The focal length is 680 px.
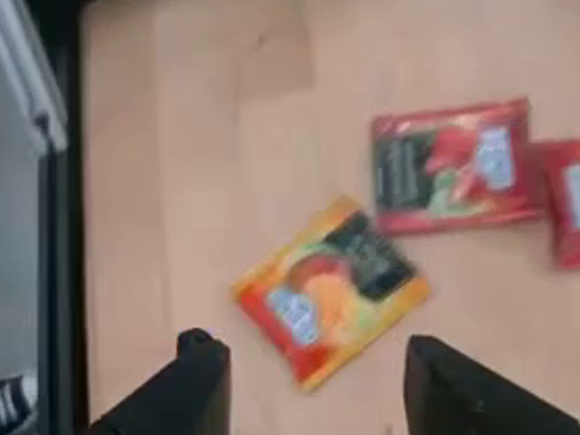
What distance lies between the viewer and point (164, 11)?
43.0 cm

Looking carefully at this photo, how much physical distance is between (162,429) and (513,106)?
313 mm

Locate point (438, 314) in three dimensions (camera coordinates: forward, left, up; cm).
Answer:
(31.6, -6.8, -4.5)

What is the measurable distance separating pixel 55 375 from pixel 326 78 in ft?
0.708

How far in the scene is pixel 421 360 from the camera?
98 millimetres

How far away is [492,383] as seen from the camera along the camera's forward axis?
0.089m

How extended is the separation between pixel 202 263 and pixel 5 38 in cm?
17.2

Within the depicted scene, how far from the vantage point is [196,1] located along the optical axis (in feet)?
1.404

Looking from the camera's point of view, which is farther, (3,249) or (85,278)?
(3,249)

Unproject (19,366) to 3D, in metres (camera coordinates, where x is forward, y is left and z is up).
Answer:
(1.299, 0.534, -0.294)

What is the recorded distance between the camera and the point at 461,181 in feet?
1.103

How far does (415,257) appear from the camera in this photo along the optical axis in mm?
330

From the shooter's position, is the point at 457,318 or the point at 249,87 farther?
the point at 249,87

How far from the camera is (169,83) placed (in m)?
0.407

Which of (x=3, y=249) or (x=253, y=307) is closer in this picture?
(x=253, y=307)

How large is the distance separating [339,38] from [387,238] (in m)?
0.125

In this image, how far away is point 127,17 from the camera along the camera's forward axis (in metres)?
0.436

